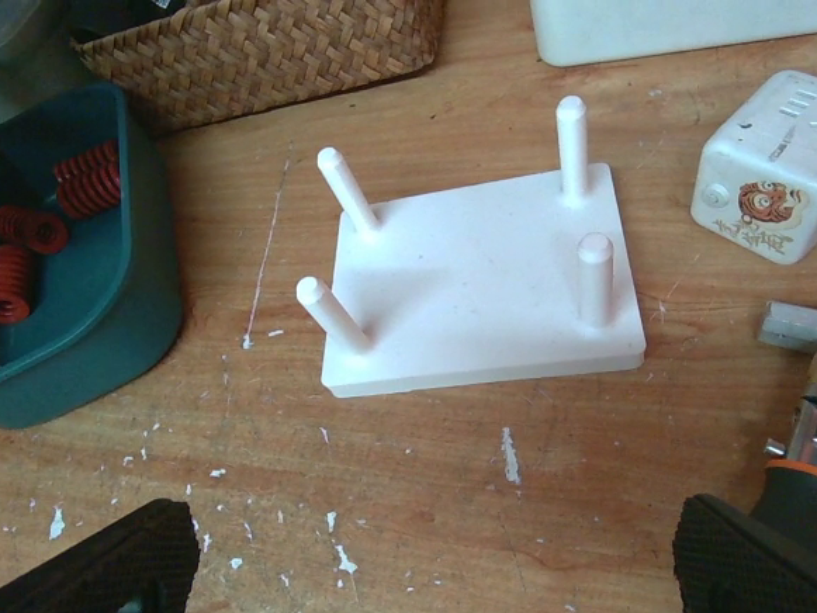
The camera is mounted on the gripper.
Please state the horizontal and vertical adjustment that aligns the gripper's axis with the white adapter at x=795, y=155. Use centimeters. -> 14.7 right, 3.8 up
Current distance from fingertips to the large red spring at x=7, y=263? Use centimeters. Number only. -> 43.0
Say the depth of the white adapter at x=795, y=155. Use centimeters. Number only. -> 22.3
